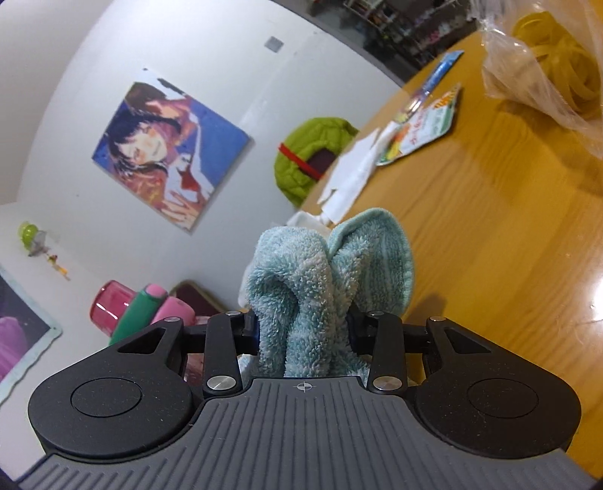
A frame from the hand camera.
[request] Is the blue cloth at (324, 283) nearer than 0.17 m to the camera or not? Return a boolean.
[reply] True
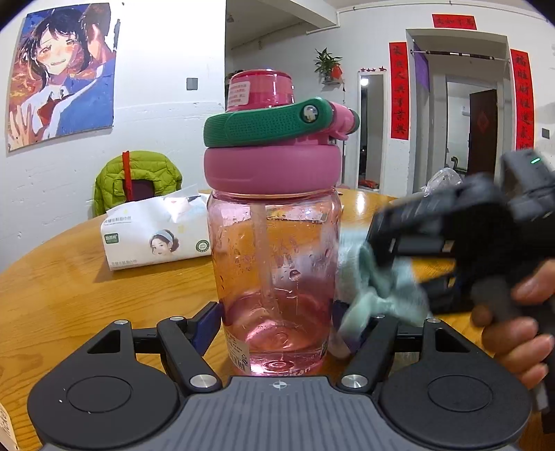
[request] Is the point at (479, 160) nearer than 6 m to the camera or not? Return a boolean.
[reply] True
